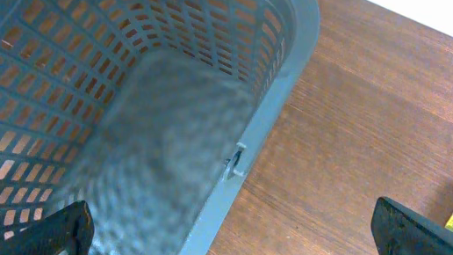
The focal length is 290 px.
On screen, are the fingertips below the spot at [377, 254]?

No.

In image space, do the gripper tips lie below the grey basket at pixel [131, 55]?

Yes.

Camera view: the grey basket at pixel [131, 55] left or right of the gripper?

Left.

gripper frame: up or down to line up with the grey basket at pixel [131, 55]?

Down.

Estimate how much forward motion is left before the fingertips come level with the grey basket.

Approximately 40 cm.

